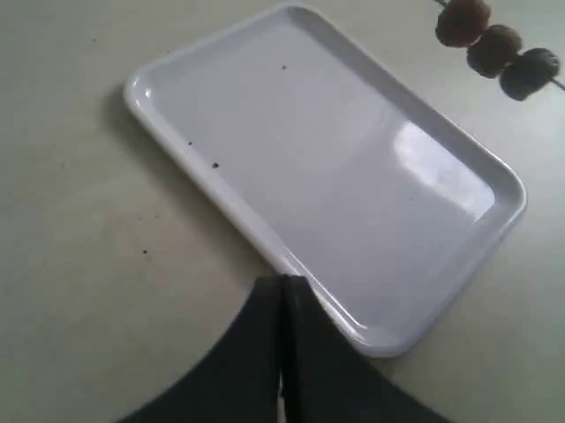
**Find the true width of the white tray. No need to be exact. Spell it out.**
twenty-six centimetres

**I'd like the distance from the camera to the white tray. No need to be exact. Spell it out.**
thirty-one centimetres

